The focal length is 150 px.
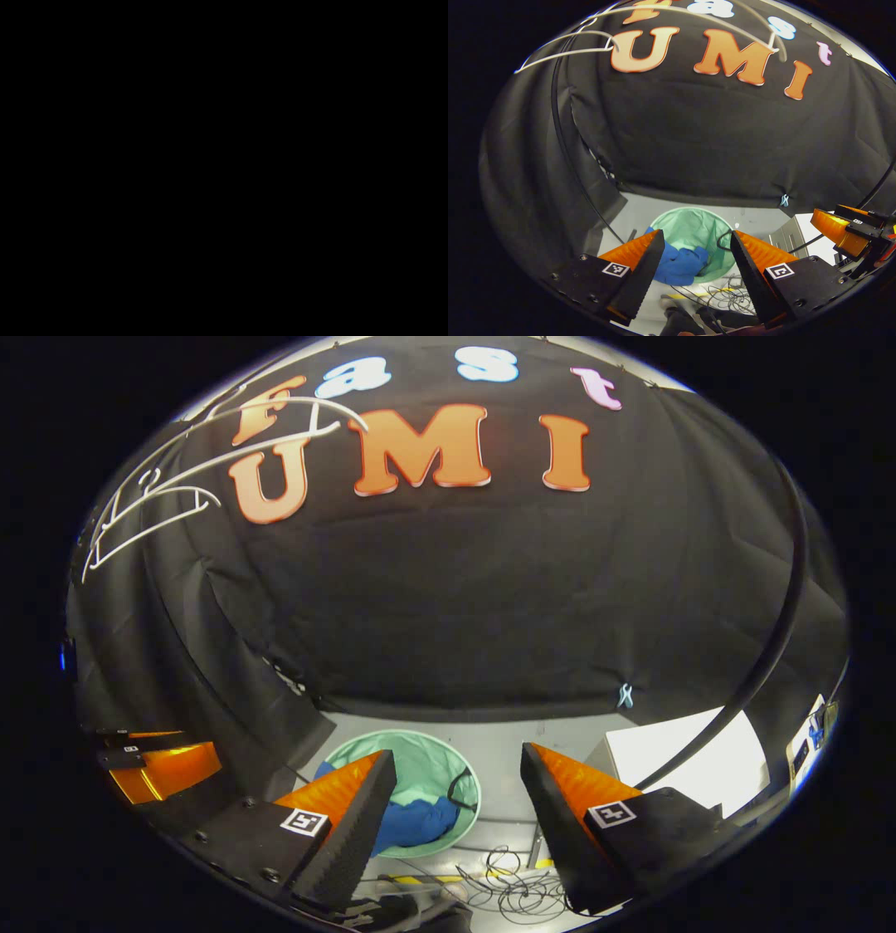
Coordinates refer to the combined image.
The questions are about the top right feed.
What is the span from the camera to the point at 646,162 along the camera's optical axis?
980 mm

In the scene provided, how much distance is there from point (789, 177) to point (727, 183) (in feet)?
1.59

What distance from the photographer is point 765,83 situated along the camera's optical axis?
0.50m

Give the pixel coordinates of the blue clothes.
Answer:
(681, 265)

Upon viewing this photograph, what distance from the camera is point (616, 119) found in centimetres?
77.4

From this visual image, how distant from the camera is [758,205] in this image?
1106 millimetres

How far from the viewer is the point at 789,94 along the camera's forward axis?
501mm

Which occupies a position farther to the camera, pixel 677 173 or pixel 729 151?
pixel 677 173

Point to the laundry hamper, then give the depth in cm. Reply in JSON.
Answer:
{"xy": [701, 223], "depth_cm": 73.8}

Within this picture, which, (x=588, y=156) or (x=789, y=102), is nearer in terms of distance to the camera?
(x=789, y=102)

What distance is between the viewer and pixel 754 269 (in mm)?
68

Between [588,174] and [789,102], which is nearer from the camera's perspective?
[789,102]

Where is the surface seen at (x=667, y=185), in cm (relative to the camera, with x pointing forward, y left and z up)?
(112.9, 3.9, -15.4)

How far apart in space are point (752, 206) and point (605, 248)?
4.084 feet

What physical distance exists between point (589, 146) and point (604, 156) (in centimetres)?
14.2

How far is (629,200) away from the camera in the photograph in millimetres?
1212

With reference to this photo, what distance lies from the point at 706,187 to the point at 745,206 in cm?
43.7

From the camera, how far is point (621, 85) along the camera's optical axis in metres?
0.62

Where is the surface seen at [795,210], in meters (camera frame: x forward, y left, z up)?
(0.959, -1.094, -0.448)
